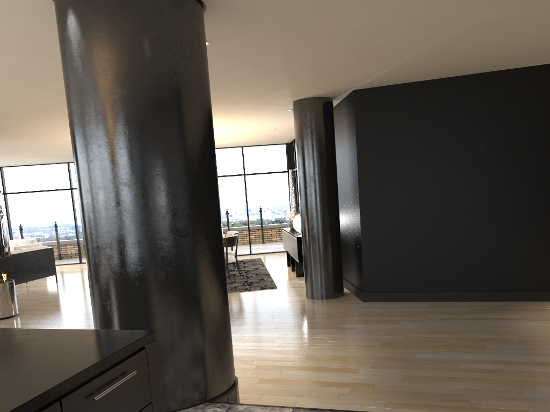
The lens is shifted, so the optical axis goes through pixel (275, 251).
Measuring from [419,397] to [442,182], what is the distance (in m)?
3.26

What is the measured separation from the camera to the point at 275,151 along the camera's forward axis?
39.0 feet

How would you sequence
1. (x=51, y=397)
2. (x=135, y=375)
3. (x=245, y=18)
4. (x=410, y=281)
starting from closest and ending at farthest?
(x=51, y=397)
(x=135, y=375)
(x=245, y=18)
(x=410, y=281)

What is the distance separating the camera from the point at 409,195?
5948 millimetres

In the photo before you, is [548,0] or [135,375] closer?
[135,375]

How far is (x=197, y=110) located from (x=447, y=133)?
383 cm

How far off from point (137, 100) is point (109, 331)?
5.07ft

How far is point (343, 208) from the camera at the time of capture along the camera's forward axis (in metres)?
7.02

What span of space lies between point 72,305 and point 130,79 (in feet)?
18.5

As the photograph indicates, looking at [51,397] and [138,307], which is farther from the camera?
[138,307]

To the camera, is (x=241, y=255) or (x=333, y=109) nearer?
(x=333, y=109)

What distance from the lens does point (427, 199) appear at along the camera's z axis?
589 cm

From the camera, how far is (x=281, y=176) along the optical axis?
11974 mm

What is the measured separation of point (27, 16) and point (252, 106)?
3.84m

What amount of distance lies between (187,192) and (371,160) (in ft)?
12.1

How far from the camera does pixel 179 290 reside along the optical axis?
289 cm

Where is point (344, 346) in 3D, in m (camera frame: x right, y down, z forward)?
(0.66, 0.92, 4.56)

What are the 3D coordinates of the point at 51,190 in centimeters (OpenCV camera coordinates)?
(-595, -162, 1264)

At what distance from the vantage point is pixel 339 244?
663cm

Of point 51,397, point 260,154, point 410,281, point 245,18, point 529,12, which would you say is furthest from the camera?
point 260,154

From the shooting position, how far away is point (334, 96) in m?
6.31

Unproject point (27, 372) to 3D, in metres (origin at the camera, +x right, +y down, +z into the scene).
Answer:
(-0.69, 0.34, 1.32)

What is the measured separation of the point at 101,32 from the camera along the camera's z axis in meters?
2.62
